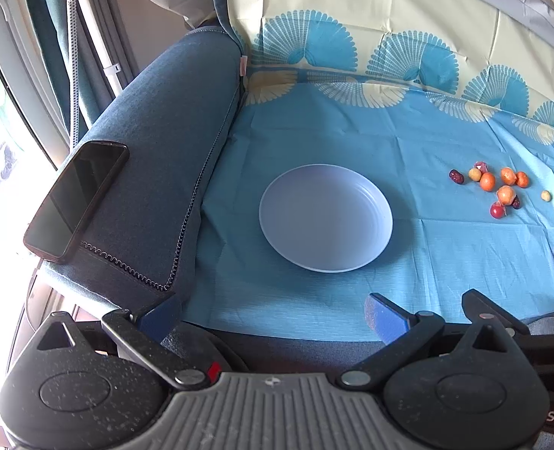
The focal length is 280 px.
Q1. Depth-wise, how much farther is the pale blue empty plate at column 325, row 217 than the dark phone at column 76, row 198? Give it in cm.
A1. 17.3 cm

Q2. Looking at this photo, what's the depth of the blue sofa armrest at column 158, row 155? Give it in cm.
A2. 34.0 cm

Q3. What's the distance from my viewpoint to the spot at pixel column 451, row 329? Give it in cm.
A3. 8.2 cm

Q4. depth of the spot at pixel column 104, row 206
Give it in cm.
A4. 26.2 cm

Q5. Need to know if the spot at pixel column 203, row 46 is further from the camera than the spot at pixel column 353, row 284.
A5. yep

